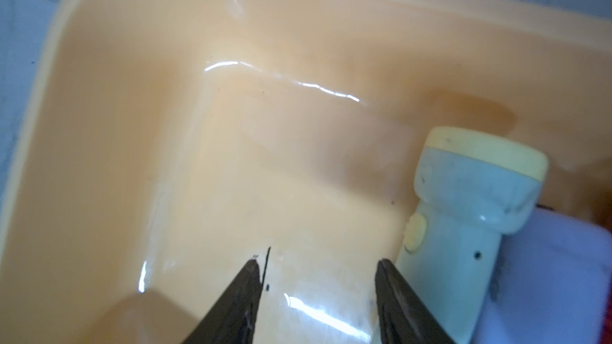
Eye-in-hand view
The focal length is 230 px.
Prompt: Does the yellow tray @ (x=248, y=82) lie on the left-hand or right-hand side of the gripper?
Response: left

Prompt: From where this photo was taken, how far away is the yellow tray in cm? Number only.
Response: 15.2

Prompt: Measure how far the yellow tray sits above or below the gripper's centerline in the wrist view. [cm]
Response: 5.5 up

